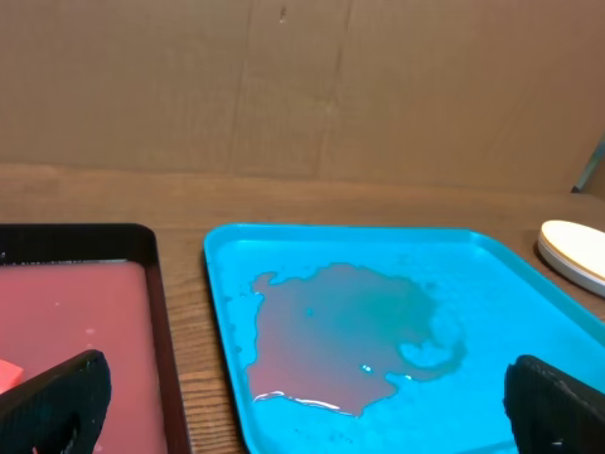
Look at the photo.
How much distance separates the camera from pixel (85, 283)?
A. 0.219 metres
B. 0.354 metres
B
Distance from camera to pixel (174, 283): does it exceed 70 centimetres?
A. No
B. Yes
A
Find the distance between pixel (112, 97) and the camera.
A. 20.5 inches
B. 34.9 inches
A
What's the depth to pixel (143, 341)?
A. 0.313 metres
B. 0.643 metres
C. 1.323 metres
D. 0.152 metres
A
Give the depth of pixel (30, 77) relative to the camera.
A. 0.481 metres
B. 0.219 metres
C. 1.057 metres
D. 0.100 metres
A
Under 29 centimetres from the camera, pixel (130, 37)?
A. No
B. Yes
A
